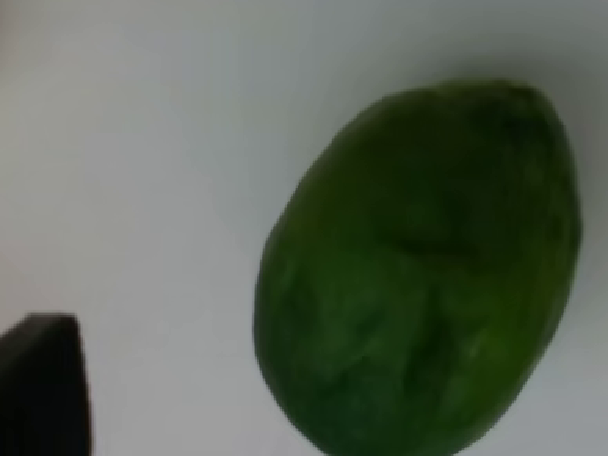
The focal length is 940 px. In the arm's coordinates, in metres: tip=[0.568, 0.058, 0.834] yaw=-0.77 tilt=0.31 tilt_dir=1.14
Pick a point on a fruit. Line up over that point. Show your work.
Fruit: at (419, 264)
Spot straight below the gripper: (433, 271)
Error right in the picture ≈ -0.003 m
Error up in the picture ≈ 0.000 m
Picture right, in the arm's axes = (cos(yaw), sin(yaw)) = (cos(-0.77), sin(-0.77)) = (0.718, -0.696)
Picture up, in the arm's axes = (-sin(yaw), cos(yaw)) = (0.696, 0.718)
Move = error right * picture right + error up * picture up = -0.003 * (0.718, -0.696) + 0.000 * (0.696, 0.718) = (-0.002, 0.002) m
New position = tip + move = (0.568, 0.058) + (-0.002, 0.002) = (0.566, 0.060) m
Length of the move = sqrt((-0.002)^2 + 0.002^2) = 0.003 m
Lined up before the move (within 0.02 m)? 0.003 < 0.02, so yes
